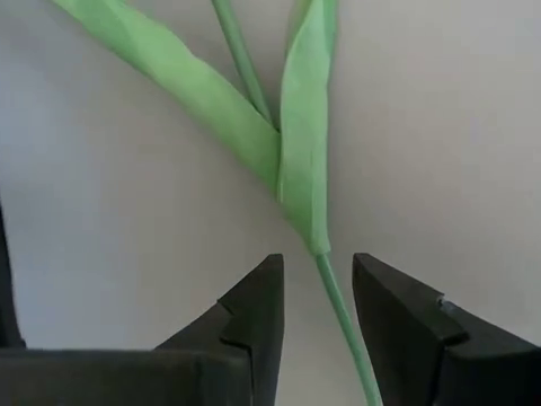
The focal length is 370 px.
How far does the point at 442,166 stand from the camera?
0.376 feet

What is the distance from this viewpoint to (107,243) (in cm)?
13.0

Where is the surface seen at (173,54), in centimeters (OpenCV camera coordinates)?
(-2.6, -3.9, 9.8)

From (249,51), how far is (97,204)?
0.07m

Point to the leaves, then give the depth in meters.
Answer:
(302, 135), 0.103 meters

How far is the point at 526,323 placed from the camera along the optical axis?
128mm

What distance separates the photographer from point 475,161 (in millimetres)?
112

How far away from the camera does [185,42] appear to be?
101mm

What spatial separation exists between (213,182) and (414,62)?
0.07 m

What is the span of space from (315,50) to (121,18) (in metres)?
0.05

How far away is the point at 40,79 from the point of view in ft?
0.36

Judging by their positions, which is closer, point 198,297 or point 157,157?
point 157,157

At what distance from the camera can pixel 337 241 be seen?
0.12 meters

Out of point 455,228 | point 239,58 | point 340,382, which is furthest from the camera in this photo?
point 340,382

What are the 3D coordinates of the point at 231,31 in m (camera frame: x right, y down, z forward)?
(-0.011, -0.047, 0.100)

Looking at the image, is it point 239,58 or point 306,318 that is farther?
point 306,318

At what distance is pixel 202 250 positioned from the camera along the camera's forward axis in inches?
5.06

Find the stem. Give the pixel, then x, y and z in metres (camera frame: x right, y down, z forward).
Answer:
(331,296), at (0.022, 0.033, 0.127)

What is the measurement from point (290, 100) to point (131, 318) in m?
0.10
